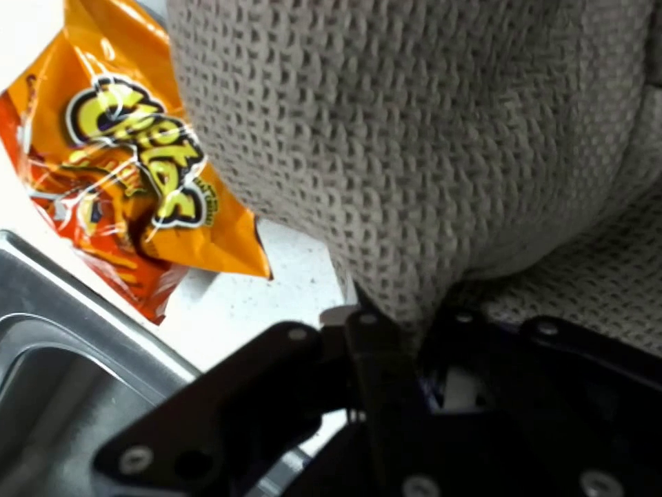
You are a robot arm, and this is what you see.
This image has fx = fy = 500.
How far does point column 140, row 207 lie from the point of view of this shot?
0.164 m.
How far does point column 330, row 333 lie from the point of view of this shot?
0.124 m.
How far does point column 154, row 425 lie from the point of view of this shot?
0.089 m.
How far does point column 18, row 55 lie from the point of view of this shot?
0.204 m.
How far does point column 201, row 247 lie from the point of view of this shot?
0.166 m.
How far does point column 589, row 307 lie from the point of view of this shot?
0.151 m.
